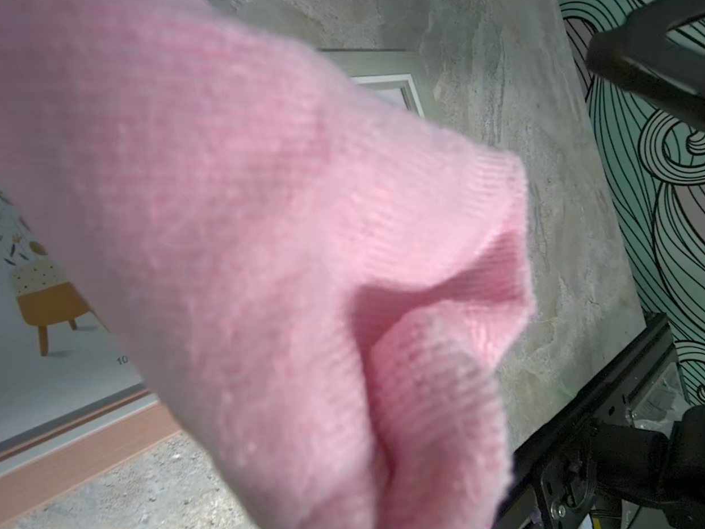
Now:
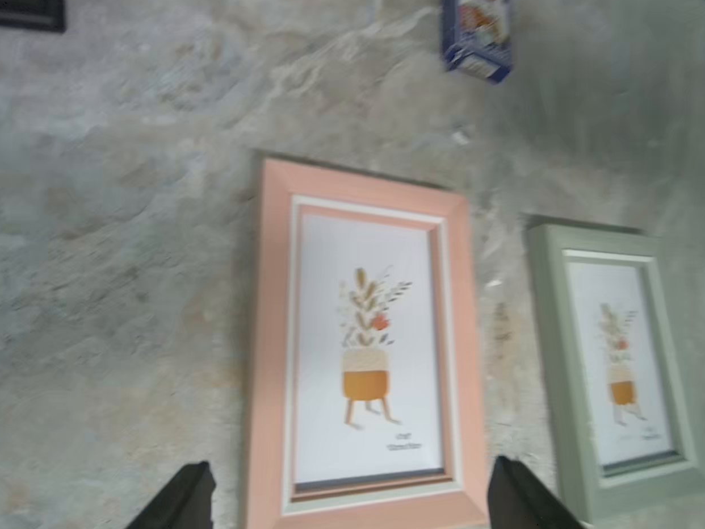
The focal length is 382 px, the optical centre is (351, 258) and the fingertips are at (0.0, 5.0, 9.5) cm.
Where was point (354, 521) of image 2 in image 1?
[83, 456]
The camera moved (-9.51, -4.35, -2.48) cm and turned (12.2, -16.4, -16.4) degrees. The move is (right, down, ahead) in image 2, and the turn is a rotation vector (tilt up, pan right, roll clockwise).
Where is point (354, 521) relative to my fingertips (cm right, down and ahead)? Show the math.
In image 1: (83, 456)
Lens distortion: small
Corrected for the turn = (83, 456) rotated by (-12.2, 16.4, 16.4) degrees = (151, 458)
Parallax in x = 151 − 354 = -203 px
Pixels from centre = 151 − 351 = -200 px
Depth = (focal length × move right − pixels from centre × move ahead) ÷ parallax = (382 × (-9.51) − (-200) × (-2.48)) ÷ (-203) = (-3632.82 − 496) ÷ (-203) = -4128.82 ÷ (-203) = 20.3 cm
Right of the camera ≈ 0.2 cm
Down from the camera ≈ 13.1 cm
From the fingertips = (right, down, depth) − fingertips = (0.2, 13.1, 20.3) − (0.0, 5.0, 9.5) = (0.2, 8.1, 10.8) cm
If I closed now, would that point be between the fingertips? no
